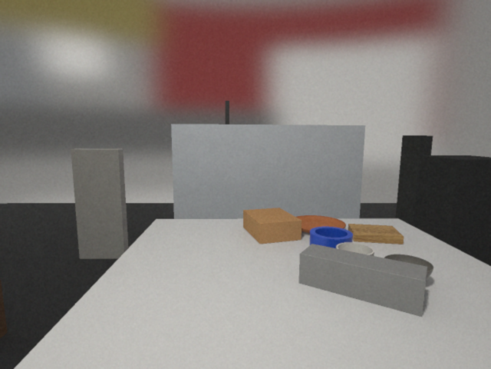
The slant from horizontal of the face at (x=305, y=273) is 90°.
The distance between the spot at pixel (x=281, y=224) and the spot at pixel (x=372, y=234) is 24.1 centimetres.
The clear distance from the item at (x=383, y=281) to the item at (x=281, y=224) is 18.2 centimetres.
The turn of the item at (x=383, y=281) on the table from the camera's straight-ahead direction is 58°.
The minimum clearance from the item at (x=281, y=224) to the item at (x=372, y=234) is 13.9 centimetres.
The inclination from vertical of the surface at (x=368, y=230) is 90°.
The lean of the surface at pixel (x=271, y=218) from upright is 89°.
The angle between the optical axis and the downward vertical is 81°.
